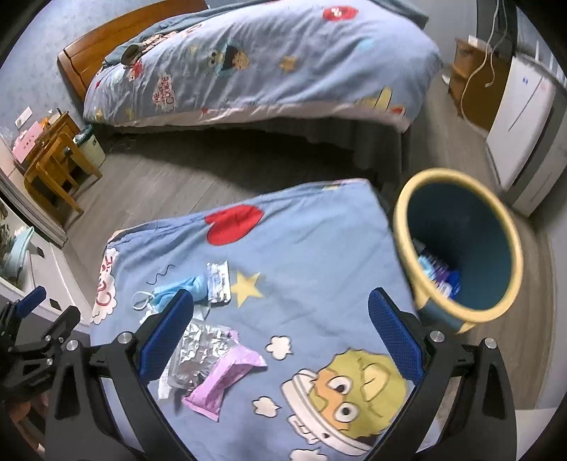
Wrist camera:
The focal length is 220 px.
Operator: Out of the spot at pixel (315,251) and the spot at pixel (294,359), which is closer in?
Robot: The spot at pixel (294,359)
Operator: Of the spot at pixel (435,277) and the spot at pixel (345,391), which one is farther from the camera?
Robot: The spot at pixel (435,277)
Operator: Depth to the spot at pixel (292,242), please. Measure in millimeters. A rough figure will do.
Robot: Around 301 mm
Operator: depth check: the spot at pixel (262,206) vs the spot at pixel (399,213), which is farther
Robot: The spot at pixel (262,206)
Operator: How far is the spot at pixel (262,206) from the spot at pixel (292,242) in millimeters? A rough figure will do.
Robot: Around 73 mm
